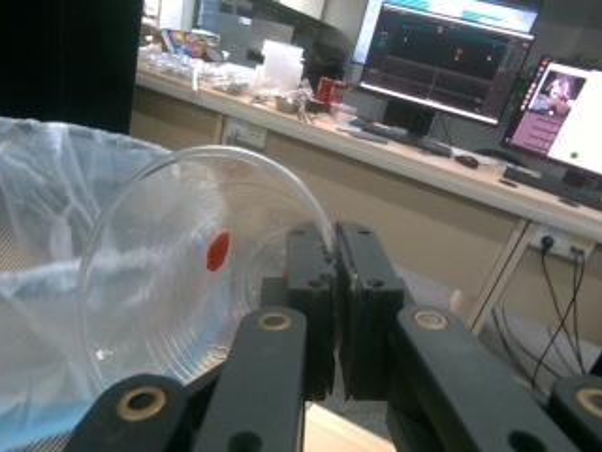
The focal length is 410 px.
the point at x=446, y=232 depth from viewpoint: 4.9 ft
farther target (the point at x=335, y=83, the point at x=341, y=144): the point at x=335, y=83
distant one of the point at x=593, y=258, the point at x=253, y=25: the point at x=253, y=25
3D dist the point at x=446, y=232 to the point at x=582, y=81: 2.4 ft
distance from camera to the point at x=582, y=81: 4.9 ft
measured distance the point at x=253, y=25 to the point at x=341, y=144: 4.6 ft
